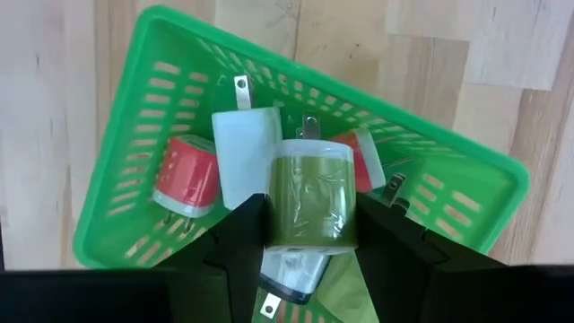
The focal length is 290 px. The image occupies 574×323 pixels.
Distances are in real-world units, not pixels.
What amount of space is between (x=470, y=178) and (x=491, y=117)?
0.167 ft

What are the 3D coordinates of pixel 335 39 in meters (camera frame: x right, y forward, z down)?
(0.026, 0.154, -0.063)

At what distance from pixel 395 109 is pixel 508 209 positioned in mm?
56

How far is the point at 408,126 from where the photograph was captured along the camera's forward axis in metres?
0.107

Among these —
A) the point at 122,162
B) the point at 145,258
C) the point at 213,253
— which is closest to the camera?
the point at 213,253

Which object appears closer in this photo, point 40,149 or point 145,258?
point 145,258

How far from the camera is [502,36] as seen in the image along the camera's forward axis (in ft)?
0.477

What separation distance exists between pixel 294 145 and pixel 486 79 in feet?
0.404

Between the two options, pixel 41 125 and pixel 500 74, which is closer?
pixel 500 74

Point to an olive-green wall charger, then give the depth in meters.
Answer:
(312, 201), 0.086 meters

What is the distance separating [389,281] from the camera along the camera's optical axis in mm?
75

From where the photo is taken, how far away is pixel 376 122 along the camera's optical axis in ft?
0.417

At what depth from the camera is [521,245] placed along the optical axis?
0.541 feet

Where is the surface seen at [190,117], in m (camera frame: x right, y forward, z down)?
(-0.052, 0.160, -0.023)

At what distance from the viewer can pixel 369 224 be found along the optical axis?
8.5 cm

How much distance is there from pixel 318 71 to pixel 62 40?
150 millimetres

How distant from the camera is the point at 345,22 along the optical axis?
15.2 cm

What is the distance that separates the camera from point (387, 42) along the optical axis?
0.151m
